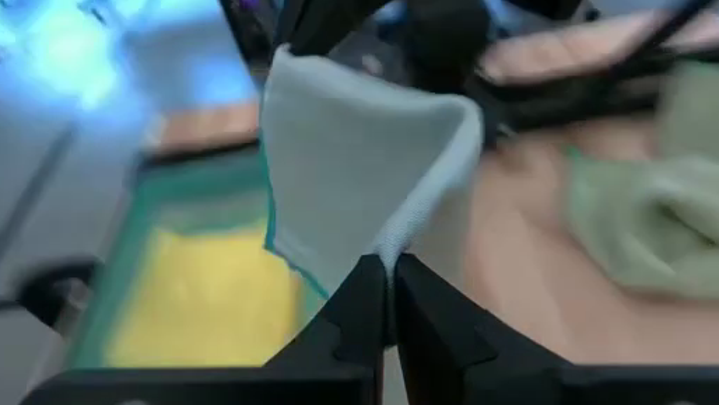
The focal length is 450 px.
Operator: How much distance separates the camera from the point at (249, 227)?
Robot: 457 mm
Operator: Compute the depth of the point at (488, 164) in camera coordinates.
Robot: 464 mm
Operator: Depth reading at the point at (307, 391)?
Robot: 35 mm
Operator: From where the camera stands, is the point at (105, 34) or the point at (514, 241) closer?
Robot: the point at (514, 241)
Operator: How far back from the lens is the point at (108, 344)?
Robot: 372 mm
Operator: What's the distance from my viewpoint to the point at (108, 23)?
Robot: 3372 mm
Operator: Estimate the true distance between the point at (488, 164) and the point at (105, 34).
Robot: 3618 mm
